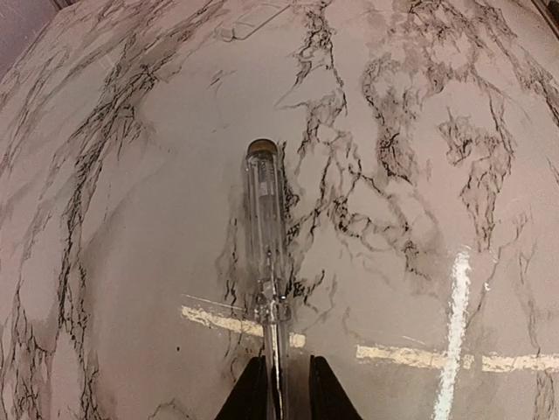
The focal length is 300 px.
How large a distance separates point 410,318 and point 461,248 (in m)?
0.036

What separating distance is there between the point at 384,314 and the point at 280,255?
0.150 ft

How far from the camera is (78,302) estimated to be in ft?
0.391

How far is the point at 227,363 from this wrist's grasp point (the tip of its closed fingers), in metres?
0.024

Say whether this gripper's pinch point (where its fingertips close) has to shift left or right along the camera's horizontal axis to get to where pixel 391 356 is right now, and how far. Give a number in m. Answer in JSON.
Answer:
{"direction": "right", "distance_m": 0.038}

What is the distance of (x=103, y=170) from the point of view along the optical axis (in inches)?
5.83

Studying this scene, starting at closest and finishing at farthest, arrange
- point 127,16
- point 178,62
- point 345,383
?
point 345,383
point 178,62
point 127,16

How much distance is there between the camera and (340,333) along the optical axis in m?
0.100

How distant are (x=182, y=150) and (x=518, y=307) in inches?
6.77

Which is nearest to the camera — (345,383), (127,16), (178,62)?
(345,383)

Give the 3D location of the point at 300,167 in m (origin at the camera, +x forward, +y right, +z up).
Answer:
(0.128, 0.007, 0.021)

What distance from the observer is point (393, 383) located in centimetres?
9.0

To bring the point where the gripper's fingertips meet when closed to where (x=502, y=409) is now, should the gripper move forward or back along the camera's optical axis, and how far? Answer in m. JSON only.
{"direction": "back", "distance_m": 0.017}

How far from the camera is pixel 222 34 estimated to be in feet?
0.592

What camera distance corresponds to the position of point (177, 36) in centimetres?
19.1

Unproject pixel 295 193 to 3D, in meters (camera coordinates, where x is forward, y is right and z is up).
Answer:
(0.124, 0.004, 0.009)

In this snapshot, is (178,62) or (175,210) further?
(178,62)

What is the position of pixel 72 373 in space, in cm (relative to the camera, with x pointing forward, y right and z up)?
(10.5, -10.5, -7.7)

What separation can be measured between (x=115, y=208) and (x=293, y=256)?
0.095 metres

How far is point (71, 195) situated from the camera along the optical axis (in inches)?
5.73

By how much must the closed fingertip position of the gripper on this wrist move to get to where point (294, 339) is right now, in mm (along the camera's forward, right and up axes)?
(9, 3, 8)

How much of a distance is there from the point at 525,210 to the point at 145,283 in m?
0.175

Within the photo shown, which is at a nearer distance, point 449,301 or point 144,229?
point 449,301

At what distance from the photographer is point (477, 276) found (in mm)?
99

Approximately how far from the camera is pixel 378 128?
5.14 inches

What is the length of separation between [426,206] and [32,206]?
9.18 inches

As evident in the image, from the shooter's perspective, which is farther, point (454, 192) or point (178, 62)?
point (178, 62)
